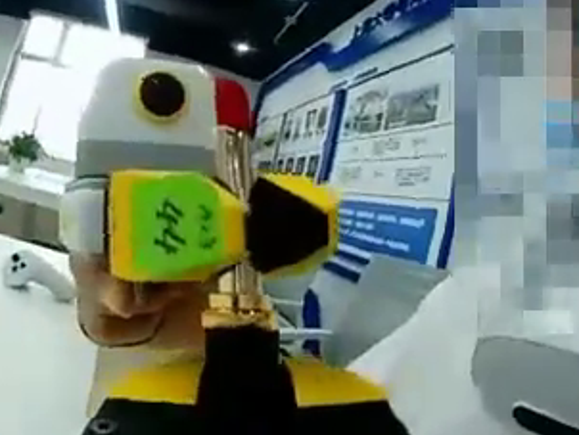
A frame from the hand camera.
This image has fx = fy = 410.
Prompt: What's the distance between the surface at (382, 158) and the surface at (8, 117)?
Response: 429 cm

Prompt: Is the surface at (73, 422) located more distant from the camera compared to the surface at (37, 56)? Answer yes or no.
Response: No

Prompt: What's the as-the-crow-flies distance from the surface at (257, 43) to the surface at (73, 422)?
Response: 484 cm

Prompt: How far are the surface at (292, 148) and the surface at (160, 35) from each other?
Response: 262 cm

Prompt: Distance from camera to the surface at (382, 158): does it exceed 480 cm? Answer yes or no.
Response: No

